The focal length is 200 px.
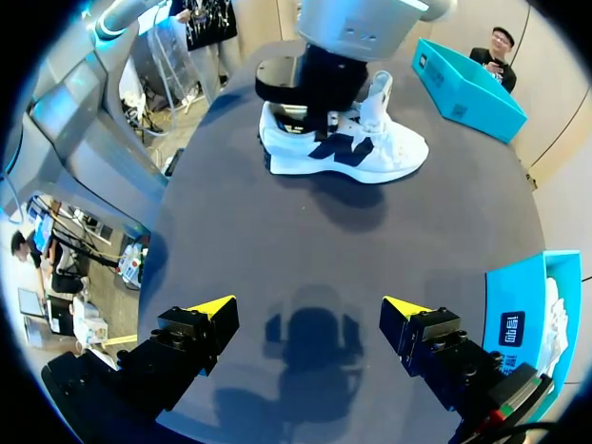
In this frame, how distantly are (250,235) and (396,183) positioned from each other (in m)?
0.259

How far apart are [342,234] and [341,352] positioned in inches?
6.80

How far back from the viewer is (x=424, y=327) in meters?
0.061

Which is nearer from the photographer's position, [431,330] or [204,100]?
[431,330]

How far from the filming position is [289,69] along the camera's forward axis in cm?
18.5

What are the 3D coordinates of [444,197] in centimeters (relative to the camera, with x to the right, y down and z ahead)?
(27.2, -4.8, 29.2)

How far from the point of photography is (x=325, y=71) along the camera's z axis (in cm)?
15.9

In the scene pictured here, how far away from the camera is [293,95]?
0.190 meters

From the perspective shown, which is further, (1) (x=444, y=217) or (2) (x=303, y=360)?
(1) (x=444, y=217)

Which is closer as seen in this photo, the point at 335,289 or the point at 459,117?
the point at 335,289

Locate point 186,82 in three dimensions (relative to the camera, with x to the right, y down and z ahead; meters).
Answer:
(-1.355, -1.678, 1.699)

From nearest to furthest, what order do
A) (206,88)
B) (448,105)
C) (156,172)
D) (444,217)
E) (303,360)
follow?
(303,360), (444,217), (448,105), (156,172), (206,88)

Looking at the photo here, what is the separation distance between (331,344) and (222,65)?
211.0 centimetres

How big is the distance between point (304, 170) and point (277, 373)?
0.318 metres

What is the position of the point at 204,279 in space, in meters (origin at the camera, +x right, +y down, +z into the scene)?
(-0.148, 0.090, 0.288)

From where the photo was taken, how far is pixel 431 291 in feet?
0.785

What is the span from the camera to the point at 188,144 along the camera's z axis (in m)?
0.413

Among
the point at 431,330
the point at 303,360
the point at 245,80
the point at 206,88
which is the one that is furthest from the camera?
the point at 206,88

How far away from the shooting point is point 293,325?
0.819 feet

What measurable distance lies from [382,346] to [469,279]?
191 mm

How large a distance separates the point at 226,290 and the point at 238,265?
43 millimetres

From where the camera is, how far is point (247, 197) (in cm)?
33.3

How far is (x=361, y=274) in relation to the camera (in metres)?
0.265
